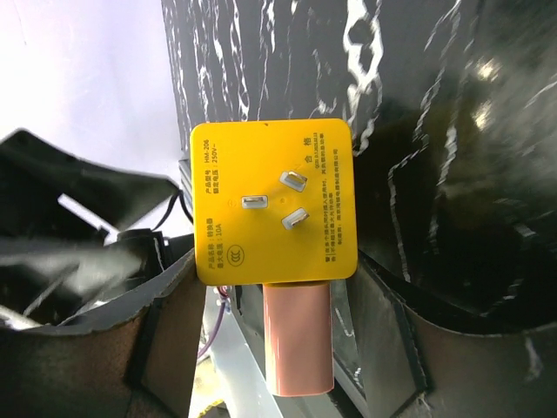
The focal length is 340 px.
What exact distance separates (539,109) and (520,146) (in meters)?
0.010

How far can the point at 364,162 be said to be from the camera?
152 mm

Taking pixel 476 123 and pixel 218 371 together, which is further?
pixel 218 371

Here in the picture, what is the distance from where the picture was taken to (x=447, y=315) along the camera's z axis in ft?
0.252

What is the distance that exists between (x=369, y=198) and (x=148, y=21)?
0.616 m

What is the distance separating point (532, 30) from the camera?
0.082 m

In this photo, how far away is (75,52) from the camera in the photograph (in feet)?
1.872

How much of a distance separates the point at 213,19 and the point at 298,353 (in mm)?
305

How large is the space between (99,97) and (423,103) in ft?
2.129

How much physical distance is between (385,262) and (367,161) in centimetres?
4.6

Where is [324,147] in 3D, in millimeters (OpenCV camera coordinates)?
(15, -24, 124)

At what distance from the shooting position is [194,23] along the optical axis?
0.381m

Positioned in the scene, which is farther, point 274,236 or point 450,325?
point 274,236

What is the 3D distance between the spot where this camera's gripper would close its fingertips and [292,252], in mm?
28

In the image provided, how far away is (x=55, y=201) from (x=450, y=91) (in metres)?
0.262

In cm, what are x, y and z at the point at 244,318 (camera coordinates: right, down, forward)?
(-4.5, 12.8, 41.4)

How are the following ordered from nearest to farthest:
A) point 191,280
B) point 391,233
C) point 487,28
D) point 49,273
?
point 487,28, point 191,280, point 391,233, point 49,273

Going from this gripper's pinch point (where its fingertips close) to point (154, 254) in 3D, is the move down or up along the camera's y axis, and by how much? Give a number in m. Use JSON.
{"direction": "down", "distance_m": 0.033}

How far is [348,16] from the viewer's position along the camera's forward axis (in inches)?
5.62

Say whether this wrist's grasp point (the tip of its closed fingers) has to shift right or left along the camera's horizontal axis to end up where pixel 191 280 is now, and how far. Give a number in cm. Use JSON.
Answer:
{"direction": "left", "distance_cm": 3.0}

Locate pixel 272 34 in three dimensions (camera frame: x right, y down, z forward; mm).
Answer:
(-6, -111, 210)

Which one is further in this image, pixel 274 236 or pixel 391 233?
pixel 391 233

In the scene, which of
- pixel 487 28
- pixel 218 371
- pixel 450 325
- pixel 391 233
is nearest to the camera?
pixel 450 325

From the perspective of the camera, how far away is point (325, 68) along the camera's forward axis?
16.5cm

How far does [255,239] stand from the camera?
0.401 ft

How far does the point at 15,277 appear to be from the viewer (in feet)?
0.604

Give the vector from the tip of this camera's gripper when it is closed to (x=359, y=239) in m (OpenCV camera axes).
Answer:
(0.040, -0.006, 0.019)
